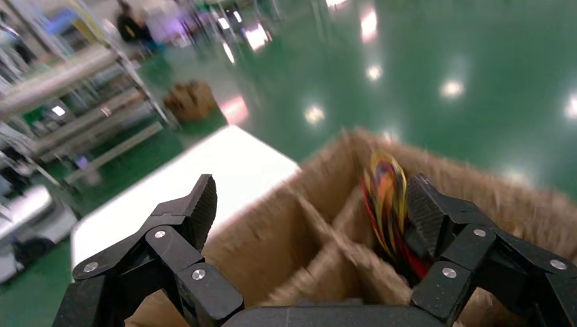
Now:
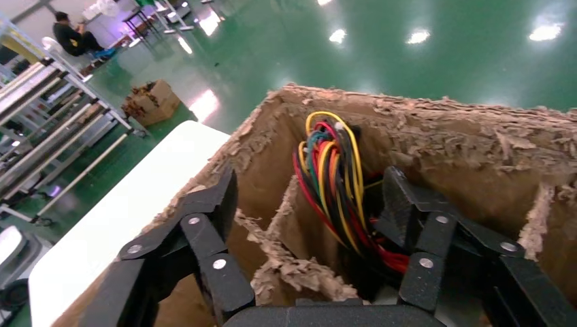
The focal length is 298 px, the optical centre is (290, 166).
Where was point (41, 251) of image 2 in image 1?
[62, 214]
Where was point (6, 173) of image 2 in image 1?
[47, 136]
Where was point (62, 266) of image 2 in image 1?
[104, 230]
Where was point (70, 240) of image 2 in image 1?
[113, 209]
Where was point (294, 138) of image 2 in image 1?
[353, 167]
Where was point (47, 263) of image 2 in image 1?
[91, 225]
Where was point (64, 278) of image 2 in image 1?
[105, 241]
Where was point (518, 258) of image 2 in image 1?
on the gripper
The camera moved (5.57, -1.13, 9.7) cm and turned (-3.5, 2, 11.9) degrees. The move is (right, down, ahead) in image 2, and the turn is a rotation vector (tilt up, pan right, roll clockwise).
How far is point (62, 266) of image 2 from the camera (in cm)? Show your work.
Same point in image 1: (104, 230)
Lens distortion: small
Corrected for the turn = (104, 230) rotated by (3.5, -2, -11.9) degrees = (108, 251)
Shift in x = 108 - 62 = 46 px
Pixels from centre = 108 - 290 = -182 px
Depth = (focal length · move right - pixels from centre · move ahead) / shift = (298 · 5.57 - (-182) · 9.7) / 46 = (1659.86 - (-1765.4)) / 46 = 3425.26 / 46 = 74.5 cm
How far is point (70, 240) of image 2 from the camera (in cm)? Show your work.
Same point in image 1: (113, 209)
Lens distortion: small
Corrected for the turn = (113, 209) rotated by (3.5, -2, -11.9) degrees = (112, 228)
Shift in x = 112 - 70 = 42 px
Pixels from centre = 112 - 290 = -178 px
Depth = (focal length · move right - pixels from centre · move ahead) / shift = (298 · 5.57 - (-178) · 9.7) / 42 = (1659.86 - (-1726.6)) / 42 = 3386.46 / 42 = 80.6 cm
